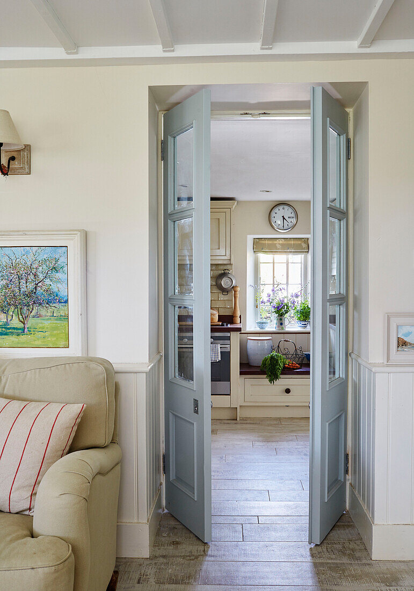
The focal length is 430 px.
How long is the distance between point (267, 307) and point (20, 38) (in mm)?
4347

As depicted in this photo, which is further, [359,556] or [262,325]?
[262,325]

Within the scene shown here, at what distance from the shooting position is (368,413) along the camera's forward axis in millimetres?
2281

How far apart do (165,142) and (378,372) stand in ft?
5.63

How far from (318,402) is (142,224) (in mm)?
1308

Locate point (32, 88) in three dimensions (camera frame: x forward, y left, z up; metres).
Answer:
(2.28, 0.92, 1.09)

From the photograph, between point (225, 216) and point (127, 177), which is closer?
point (127, 177)

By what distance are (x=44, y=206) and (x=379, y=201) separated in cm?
176

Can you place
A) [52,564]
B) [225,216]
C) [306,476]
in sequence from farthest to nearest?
[225,216], [306,476], [52,564]

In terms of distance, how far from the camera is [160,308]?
257 cm

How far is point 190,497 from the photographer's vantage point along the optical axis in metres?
2.38

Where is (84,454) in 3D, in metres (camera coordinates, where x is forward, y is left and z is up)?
(1.70, 0.48, -0.63)

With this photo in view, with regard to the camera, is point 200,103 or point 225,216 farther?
point 225,216

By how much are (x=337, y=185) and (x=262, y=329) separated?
3.37 meters

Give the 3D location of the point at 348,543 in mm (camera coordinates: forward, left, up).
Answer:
(2311, -758, -1325)

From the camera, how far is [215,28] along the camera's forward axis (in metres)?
2.00

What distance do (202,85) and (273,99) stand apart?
0.43 m

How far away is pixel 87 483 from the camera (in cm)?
153

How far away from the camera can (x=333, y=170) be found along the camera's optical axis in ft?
7.77

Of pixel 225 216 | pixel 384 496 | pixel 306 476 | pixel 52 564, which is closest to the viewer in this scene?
pixel 52 564

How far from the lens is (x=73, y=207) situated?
228cm

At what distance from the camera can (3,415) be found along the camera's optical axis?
1728 millimetres

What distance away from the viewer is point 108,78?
2266 millimetres
